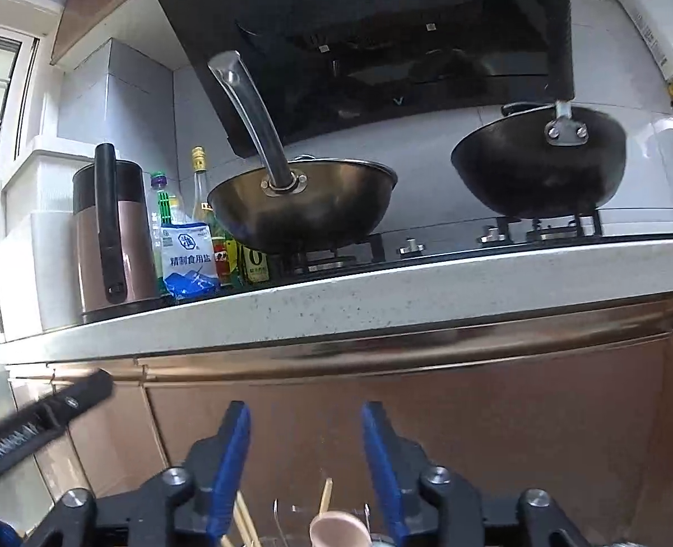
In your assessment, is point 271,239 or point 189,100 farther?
point 189,100

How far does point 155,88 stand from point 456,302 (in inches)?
43.50

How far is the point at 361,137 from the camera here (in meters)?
0.841

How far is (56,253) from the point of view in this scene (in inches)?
17.43

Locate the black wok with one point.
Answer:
[536, 163]

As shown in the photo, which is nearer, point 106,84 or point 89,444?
point 89,444

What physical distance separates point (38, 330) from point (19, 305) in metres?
0.096

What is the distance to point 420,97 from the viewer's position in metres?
0.750

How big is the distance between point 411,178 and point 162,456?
772 mm

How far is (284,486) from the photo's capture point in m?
0.301

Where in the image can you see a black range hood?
(368, 18)

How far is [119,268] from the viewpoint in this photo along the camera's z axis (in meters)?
0.420

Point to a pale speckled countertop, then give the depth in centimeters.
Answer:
(424, 298), 25.4 centimeters

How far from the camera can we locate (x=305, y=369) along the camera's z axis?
0.287 meters

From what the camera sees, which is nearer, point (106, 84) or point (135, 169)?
point (135, 169)

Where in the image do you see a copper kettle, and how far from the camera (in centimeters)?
[113,247], 40.8 centimeters

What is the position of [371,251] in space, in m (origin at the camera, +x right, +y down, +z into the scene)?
(0.059, -0.037, 0.586)

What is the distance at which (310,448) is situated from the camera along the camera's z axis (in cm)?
29.1

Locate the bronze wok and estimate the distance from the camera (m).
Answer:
(301, 208), 0.491 m

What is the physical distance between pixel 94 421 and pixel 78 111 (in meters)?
0.855

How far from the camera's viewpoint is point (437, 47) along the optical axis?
0.650m

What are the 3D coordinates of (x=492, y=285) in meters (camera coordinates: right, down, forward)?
(0.116, 0.006, 0.240)
